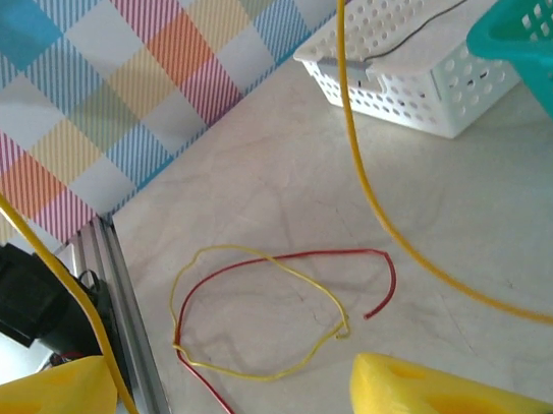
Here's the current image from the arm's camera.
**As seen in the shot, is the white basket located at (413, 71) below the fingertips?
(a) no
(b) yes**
a

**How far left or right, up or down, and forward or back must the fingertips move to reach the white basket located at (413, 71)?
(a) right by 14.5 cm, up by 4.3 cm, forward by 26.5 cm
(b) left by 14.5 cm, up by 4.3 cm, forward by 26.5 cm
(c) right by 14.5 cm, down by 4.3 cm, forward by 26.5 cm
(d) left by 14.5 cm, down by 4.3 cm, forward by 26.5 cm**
a

